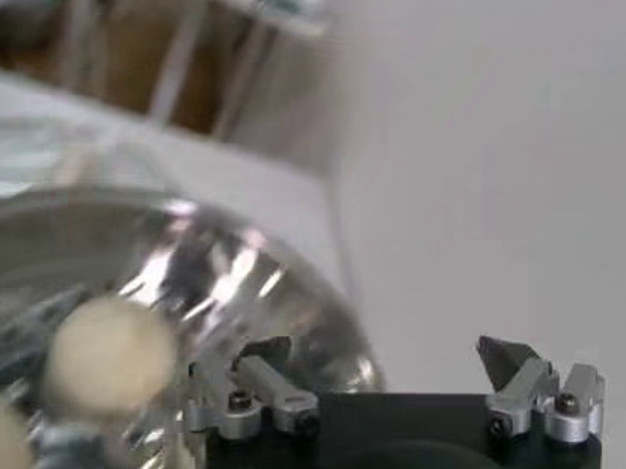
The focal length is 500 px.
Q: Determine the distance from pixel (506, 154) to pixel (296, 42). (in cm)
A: The distance is about 82.7 centimetres.
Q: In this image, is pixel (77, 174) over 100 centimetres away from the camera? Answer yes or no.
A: No
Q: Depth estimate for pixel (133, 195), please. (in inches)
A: About 14.5 inches from the camera.
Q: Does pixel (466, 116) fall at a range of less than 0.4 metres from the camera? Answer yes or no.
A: No
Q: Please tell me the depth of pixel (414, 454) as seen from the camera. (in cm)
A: 13.1 centimetres from the camera.
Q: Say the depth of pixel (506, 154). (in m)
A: Close to 0.492 metres.
